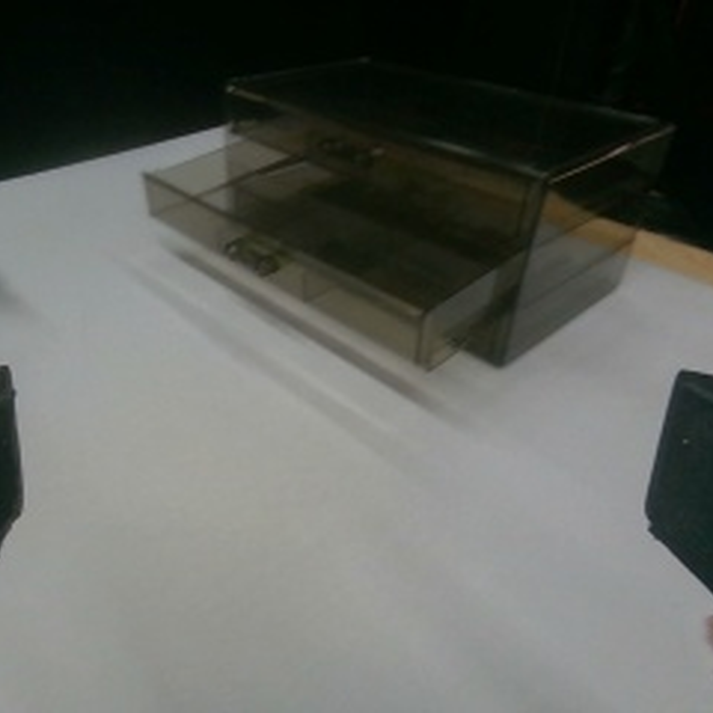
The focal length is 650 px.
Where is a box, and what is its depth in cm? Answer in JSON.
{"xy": [414, 194], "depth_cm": 33.9}
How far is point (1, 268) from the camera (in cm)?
43.3
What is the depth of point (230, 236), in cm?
36.1
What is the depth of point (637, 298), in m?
0.396
